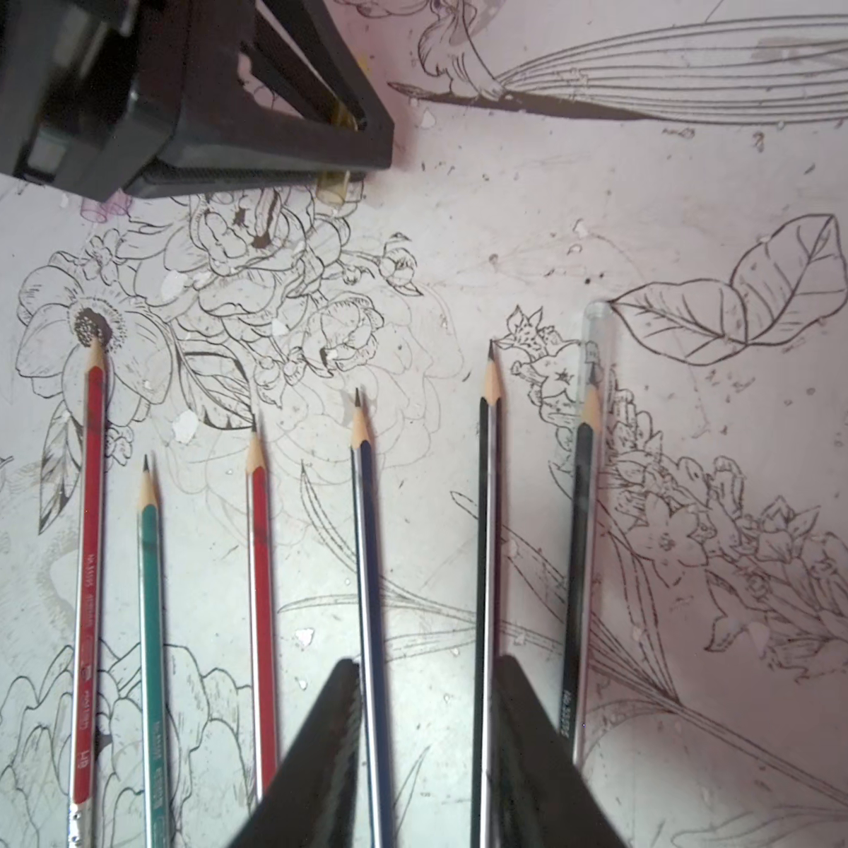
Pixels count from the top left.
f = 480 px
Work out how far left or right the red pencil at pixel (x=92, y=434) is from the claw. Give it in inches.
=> 5.3 in to the left
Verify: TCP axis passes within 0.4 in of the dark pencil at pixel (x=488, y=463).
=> no
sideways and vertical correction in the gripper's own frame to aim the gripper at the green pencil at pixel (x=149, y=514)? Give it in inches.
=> 4.1 in to the left, then 0.9 in down
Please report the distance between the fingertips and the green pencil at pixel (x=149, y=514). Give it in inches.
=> 5.3 in
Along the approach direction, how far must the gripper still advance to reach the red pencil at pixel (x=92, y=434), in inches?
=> 4.1 in
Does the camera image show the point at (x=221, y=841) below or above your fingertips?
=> below
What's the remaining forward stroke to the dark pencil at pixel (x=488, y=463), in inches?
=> 2.6 in
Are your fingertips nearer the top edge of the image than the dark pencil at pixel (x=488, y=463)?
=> no
